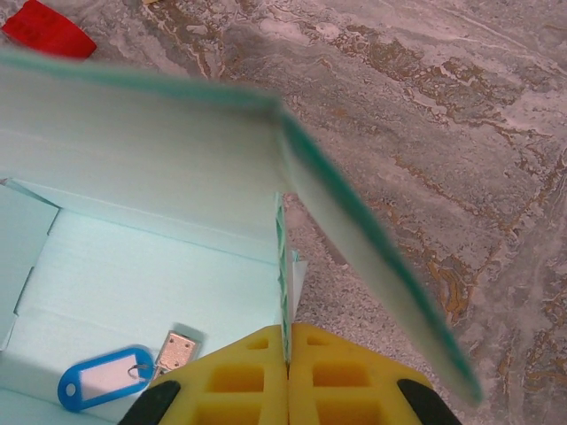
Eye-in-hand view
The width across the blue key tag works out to 0.9in.
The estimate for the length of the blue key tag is 2.0in.
